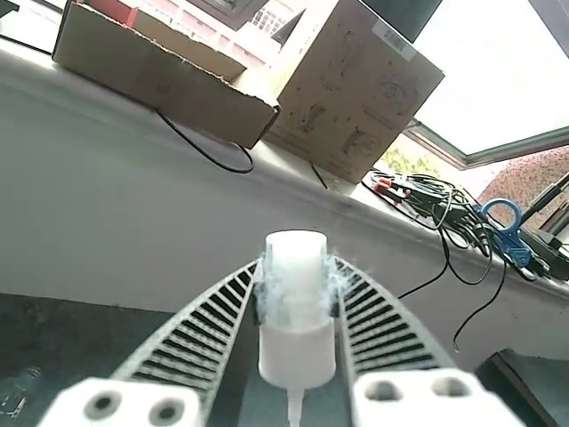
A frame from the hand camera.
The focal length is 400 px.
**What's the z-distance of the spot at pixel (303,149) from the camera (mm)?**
Relative to the camera, the spot at pixel (303,149) sits at a depth of 521 millimeters.

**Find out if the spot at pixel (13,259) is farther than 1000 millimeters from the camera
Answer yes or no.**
no

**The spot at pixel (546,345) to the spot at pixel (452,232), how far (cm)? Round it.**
The Euclidean distance from the spot at pixel (546,345) to the spot at pixel (452,232) measures 77 centimeters.

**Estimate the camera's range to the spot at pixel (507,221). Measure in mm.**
The estimated depth of the spot at pixel (507,221) from the camera is 875 millimeters.

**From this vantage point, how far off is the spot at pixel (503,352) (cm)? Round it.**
The distance from the camera to the spot at pixel (503,352) is 111 centimeters.

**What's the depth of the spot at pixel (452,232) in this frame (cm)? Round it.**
The z-distance from the camera to the spot at pixel (452,232) is 70 centimeters.

